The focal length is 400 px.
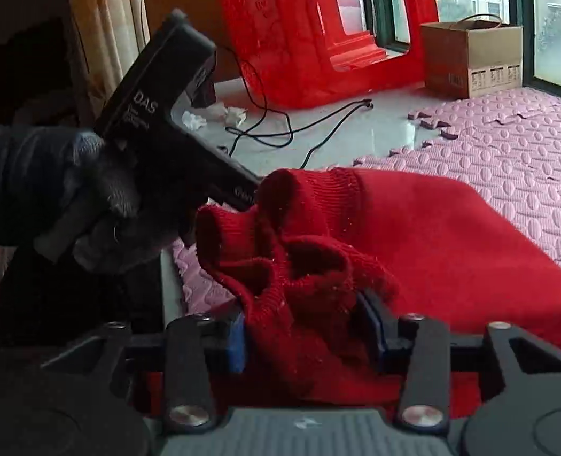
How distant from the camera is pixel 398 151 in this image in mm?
517

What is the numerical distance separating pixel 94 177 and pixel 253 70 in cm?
66.5

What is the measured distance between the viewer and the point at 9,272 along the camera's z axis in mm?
1084

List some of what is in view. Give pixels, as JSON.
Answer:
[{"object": "red plastic stool", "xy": [321, 15]}, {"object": "sweater", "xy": [438, 250]}]

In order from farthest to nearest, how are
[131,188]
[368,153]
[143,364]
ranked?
[368,153] → [131,188] → [143,364]

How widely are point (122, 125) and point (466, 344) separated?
20.6cm

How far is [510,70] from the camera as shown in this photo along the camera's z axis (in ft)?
2.195

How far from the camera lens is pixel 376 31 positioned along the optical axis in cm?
119.8

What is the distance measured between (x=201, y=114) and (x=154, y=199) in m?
0.579

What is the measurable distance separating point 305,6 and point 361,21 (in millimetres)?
696

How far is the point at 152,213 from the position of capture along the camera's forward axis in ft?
0.793

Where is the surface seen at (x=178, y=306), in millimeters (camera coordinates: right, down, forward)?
(-90, 69, 336)

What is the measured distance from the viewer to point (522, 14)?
626 mm

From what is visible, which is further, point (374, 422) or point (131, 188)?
point (131, 188)

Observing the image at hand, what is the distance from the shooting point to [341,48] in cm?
103.4

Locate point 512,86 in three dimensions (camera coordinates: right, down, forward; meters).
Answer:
(0.482, -0.291, 0.688)

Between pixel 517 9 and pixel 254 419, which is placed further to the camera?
pixel 517 9

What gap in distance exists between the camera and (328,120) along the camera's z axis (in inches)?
26.80
